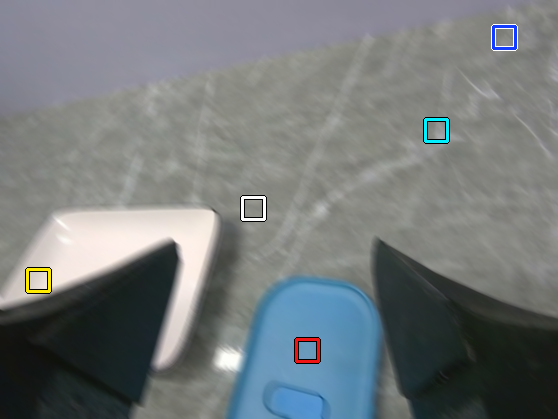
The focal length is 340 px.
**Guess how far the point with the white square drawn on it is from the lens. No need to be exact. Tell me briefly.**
It's about 0.36 m away.

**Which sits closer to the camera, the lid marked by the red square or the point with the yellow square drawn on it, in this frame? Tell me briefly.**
The closer one is the lid marked by the red square.

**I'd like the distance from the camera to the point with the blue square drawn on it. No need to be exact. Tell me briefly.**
Approximately 0.38 m.

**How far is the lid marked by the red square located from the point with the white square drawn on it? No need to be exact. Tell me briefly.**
roughly 0.16 m

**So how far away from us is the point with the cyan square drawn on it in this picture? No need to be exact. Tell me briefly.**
Around 0.34 m.

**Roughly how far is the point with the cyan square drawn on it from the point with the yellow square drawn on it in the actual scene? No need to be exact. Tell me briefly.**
My estimate is 0.46 m.

